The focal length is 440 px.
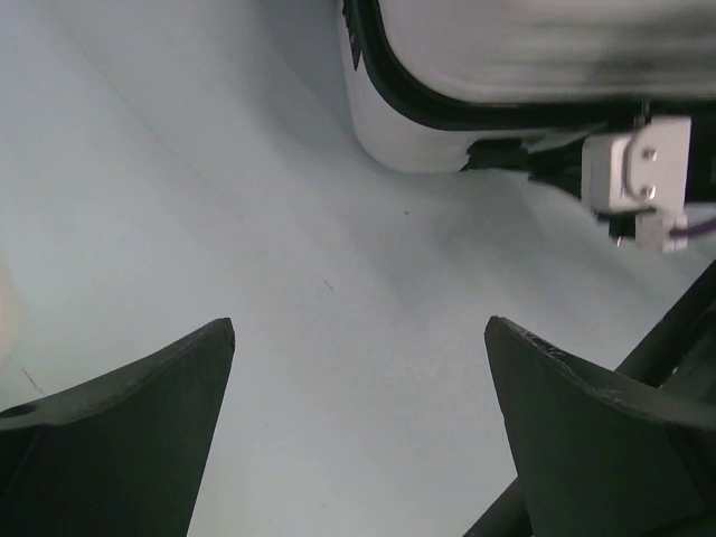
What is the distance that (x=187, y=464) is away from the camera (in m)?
0.112

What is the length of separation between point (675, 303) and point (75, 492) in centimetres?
55.1

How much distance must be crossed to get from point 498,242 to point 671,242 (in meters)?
0.211

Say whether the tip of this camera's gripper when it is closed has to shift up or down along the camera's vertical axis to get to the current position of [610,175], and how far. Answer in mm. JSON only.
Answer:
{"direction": "up", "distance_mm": 72}

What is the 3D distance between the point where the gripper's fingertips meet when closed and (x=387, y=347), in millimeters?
248

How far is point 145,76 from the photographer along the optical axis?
40.5cm

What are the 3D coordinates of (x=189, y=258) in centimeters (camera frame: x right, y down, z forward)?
(-15.6, -1.6, 37.3)

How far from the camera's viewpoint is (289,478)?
13.84 inches

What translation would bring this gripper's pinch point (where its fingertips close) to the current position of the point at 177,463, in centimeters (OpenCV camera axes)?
(-4.6, 2.8, -4.3)

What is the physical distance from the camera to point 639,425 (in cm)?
6.8

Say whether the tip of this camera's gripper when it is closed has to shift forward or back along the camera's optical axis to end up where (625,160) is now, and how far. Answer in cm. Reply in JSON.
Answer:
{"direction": "forward", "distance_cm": 7.3}

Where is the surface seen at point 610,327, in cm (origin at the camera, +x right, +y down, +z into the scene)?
(24.7, 5.1, 44.7)

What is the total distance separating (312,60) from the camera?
1.465 ft

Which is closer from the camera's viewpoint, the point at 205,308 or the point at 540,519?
the point at 540,519

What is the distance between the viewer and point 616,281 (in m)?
0.462

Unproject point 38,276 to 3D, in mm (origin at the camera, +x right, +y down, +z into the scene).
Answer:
(-270, -1, 346)

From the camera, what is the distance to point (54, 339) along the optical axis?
1.110ft

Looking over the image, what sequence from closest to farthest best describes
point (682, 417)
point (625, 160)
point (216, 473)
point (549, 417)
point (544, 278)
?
point (682, 417) → point (549, 417) → point (625, 160) → point (216, 473) → point (544, 278)

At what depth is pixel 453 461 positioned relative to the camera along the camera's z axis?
38.2cm

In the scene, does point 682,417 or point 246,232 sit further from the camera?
point 246,232

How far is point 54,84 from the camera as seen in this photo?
15.22 inches

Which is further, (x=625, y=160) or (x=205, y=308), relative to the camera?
(x=205, y=308)

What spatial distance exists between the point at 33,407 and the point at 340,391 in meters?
0.309

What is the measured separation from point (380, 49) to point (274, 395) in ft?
0.893

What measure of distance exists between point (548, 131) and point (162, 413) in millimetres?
286

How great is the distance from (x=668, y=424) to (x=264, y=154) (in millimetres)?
401

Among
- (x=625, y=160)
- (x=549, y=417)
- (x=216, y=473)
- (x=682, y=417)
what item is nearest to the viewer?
(x=682, y=417)
